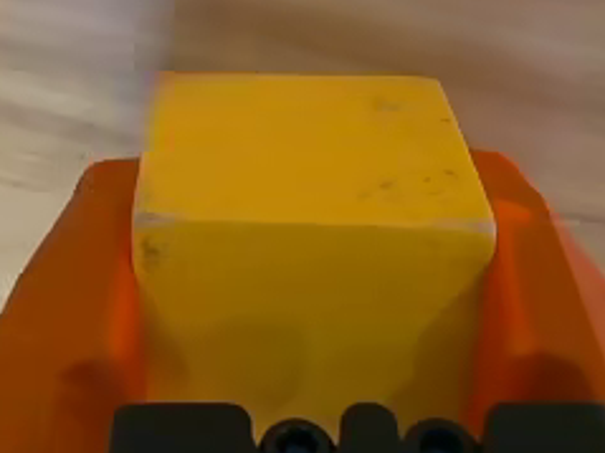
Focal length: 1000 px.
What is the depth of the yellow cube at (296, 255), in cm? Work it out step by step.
Physical span ≈ 4.2 cm
Endpoints: (135, 255), (494, 255)
Span in pixels = 494 − 135 = 359 px
Distance from the camera = focal length × physical span / span in pixels = 1000 × 4.2 / 359 = 11.7 cm
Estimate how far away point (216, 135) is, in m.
0.13
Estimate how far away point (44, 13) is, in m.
0.16
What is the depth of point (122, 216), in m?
0.13
